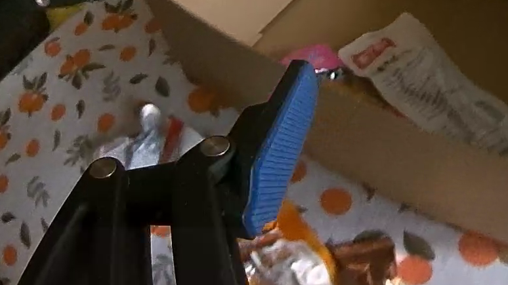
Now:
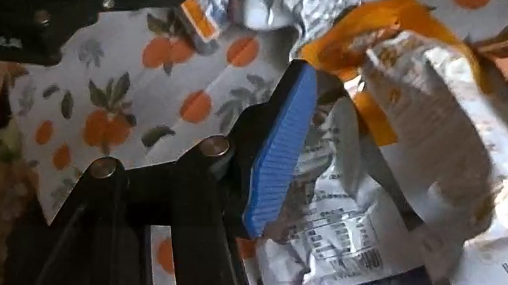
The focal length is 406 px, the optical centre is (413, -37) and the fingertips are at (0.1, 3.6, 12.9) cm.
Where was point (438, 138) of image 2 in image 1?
out of view
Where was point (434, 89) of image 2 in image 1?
out of view
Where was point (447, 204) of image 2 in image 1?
out of view
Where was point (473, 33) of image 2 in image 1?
[333, 236]
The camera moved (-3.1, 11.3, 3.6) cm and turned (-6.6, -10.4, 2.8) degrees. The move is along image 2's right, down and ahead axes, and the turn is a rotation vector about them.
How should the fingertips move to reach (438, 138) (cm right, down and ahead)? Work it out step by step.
Match in image 1: out of view, so can't triangulate
Estimated depth ≈ 13.4 cm
Right of the camera ≈ 0.9 cm
Down from the camera ≈ 6.2 cm
From the fingertips = (right, down, depth) − fingertips = (0.9, 6.2, 13.4) − (0.1, 3.6, 12.9) = (0.8, 2.6, 0.5) cm
Would the fingertips close on that exact spot? no
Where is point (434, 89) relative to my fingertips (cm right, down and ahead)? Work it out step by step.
Match in image 1: out of view, so can't triangulate
Estimated depth ≈ 15.2 cm
Right of the camera ≈ 0.8 cm
Down from the camera ≈ 4.9 cm
From the fingertips = (right, down, depth) − fingertips = (0.8, 4.9, 15.2) − (0.1, 3.6, 12.9) = (0.7, 1.3, 2.3) cm
Would the fingertips close on that exact spot? no
